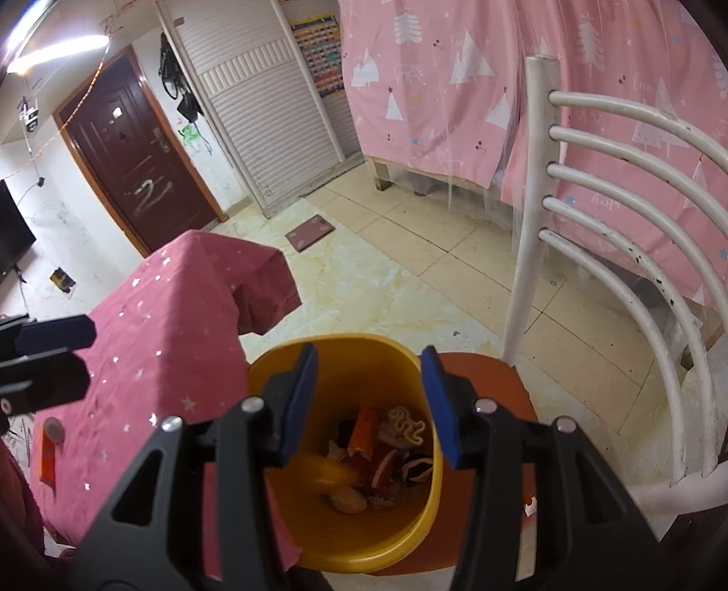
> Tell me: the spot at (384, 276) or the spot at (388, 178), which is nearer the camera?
the spot at (384, 276)
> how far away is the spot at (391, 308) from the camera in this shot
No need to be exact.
1108 millimetres
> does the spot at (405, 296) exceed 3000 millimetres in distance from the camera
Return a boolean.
false
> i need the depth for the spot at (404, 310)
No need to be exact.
1085 millimetres
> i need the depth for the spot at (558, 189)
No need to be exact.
719 millimetres
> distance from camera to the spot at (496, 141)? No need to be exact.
868 millimetres
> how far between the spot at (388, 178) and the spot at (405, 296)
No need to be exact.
932 millimetres
